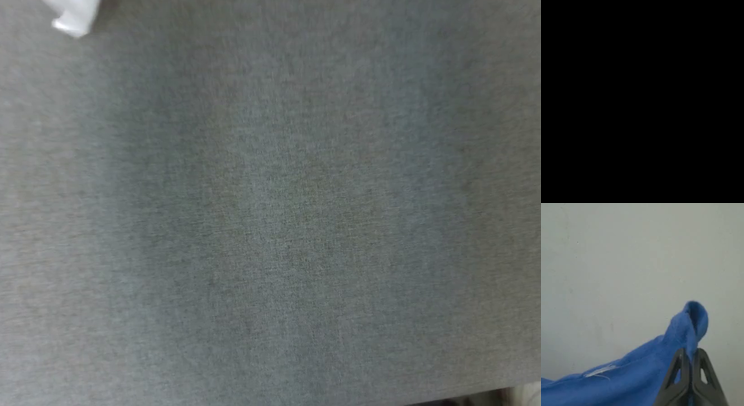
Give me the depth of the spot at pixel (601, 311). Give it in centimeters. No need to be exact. 27 cm
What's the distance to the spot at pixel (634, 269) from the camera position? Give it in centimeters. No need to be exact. 25 cm
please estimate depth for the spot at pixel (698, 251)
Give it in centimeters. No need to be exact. 23 cm
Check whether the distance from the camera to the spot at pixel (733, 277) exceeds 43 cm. no
